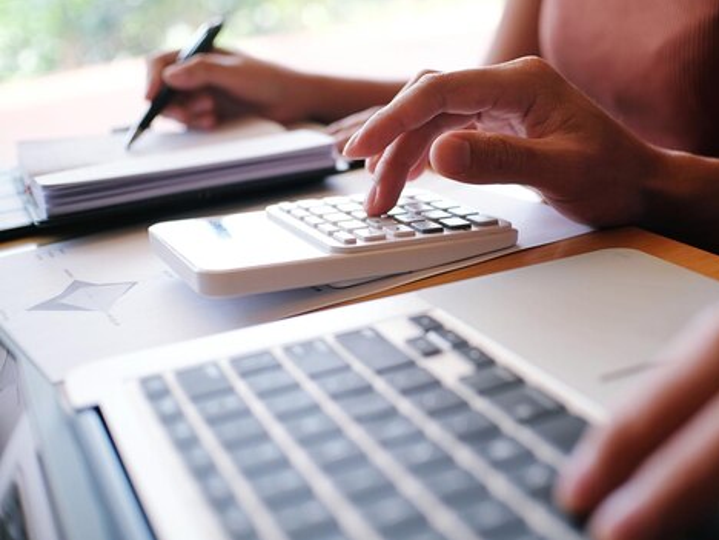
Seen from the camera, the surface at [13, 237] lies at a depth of 28.4 inches.
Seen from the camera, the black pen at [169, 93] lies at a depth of 35.0 inches.
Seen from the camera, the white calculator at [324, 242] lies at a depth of 24.5 inches.
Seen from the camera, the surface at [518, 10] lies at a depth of 40.8 inches.
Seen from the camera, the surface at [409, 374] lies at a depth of 19.6 inches.
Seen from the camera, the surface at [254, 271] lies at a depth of 23.5 inches.
